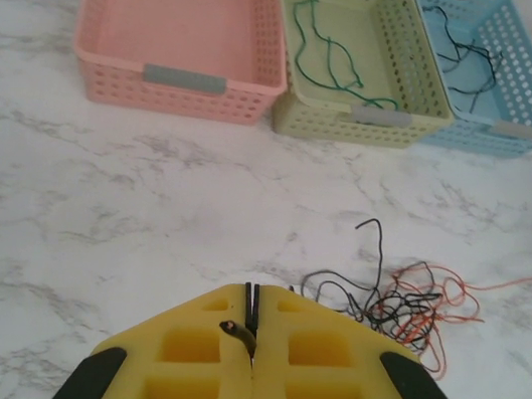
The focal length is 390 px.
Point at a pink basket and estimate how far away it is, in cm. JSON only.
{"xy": [178, 36], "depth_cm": 49.9}
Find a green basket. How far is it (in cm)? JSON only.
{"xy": [366, 7], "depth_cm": 62.5}
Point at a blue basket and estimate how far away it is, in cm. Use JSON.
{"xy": [478, 17], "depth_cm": 67.7}
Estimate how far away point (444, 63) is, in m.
0.637
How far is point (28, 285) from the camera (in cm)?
33.7
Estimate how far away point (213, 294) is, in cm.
8.4
